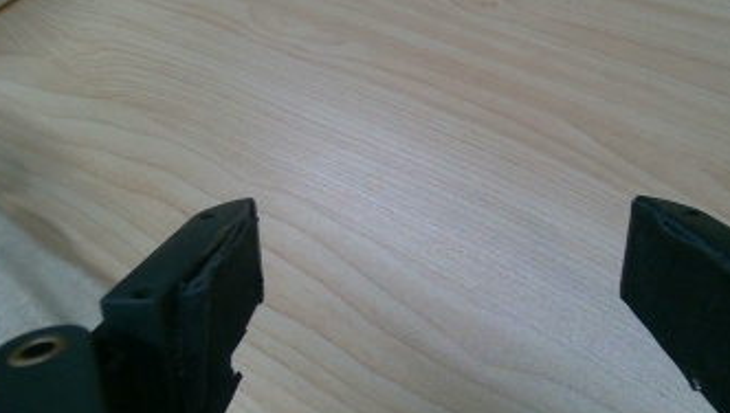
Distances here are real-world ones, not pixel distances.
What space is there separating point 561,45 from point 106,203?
0.771 ft

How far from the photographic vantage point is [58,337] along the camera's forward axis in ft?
0.22

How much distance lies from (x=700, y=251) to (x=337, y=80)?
0.20 m

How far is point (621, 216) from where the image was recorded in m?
0.18

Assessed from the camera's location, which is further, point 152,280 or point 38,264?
point 38,264

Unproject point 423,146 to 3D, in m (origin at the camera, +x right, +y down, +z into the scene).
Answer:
(0.027, -0.028, 0.216)

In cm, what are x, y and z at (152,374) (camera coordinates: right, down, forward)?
(-2.9, 2.3, 6.8)

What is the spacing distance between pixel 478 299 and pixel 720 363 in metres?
0.11

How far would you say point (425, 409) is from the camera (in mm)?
157

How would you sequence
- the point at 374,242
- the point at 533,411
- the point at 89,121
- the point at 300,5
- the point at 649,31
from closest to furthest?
the point at 533,411, the point at 374,242, the point at 649,31, the point at 89,121, the point at 300,5

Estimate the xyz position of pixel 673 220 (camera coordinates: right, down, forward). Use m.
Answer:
(0.054, 0.003, 0.080)

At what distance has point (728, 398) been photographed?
0.07m

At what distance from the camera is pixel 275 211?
0.21 m

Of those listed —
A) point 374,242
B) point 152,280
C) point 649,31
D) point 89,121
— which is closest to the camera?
point 152,280

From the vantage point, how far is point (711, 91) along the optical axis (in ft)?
0.68

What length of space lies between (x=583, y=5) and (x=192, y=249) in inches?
10.02

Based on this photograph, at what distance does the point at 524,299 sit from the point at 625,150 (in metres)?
0.08

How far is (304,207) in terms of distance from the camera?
0.21 m

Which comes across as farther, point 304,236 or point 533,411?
point 304,236

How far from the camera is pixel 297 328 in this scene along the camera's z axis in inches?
7.08

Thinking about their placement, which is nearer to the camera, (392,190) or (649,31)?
(392,190)

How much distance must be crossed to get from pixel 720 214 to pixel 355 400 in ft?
0.51

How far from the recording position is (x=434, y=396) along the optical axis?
0.522ft
